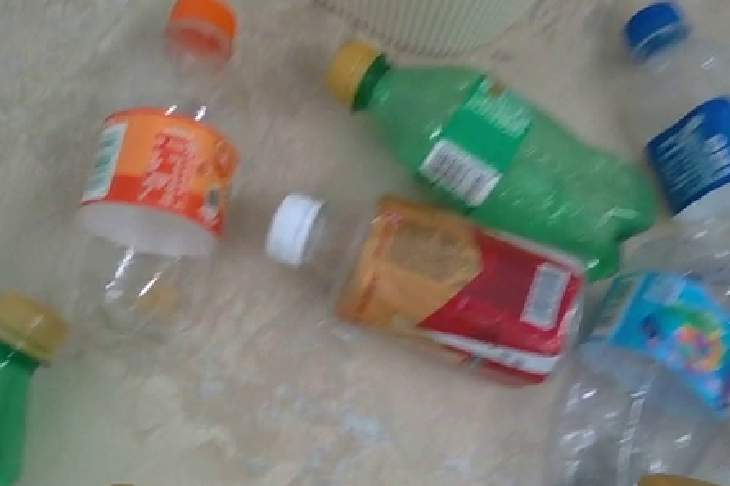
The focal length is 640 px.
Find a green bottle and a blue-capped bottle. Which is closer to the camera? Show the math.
Green bottle: at (500, 162), depth ≈ 27.2 cm
Blue-capped bottle: at (693, 110), depth ≈ 30.9 cm
Depths: 27.2 < 30.9
Closer: green bottle
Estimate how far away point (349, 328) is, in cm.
30.0
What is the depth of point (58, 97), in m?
0.312
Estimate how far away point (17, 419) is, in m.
0.239
